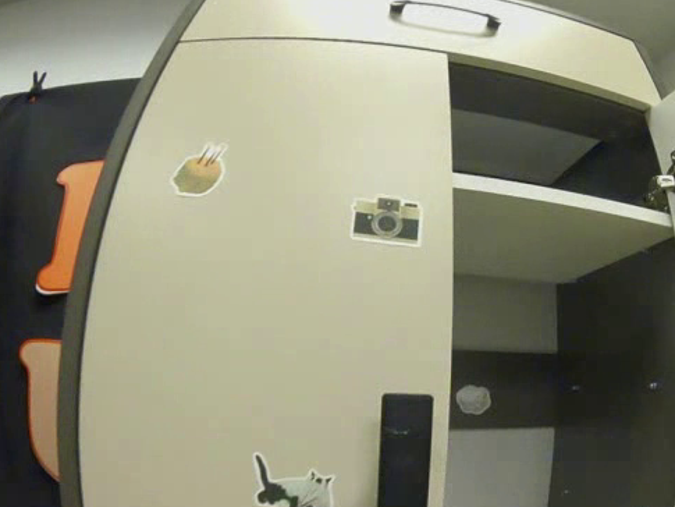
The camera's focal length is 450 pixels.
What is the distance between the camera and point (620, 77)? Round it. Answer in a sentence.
Point (620, 77) has a depth from the camera of 0.40m.
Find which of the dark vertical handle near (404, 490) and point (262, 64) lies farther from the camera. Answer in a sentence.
Of the dark vertical handle near (404, 490) and point (262, 64), the camera is farther from point (262, 64).
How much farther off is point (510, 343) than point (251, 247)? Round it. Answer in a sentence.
The depth offset of point (510, 343) relative to point (251, 247) is 0.26m.
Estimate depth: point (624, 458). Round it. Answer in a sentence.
Relative to the camera, point (624, 458) sits at a depth of 0.37m.
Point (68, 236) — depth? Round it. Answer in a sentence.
The depth at point (68, 236) is 0.76m.
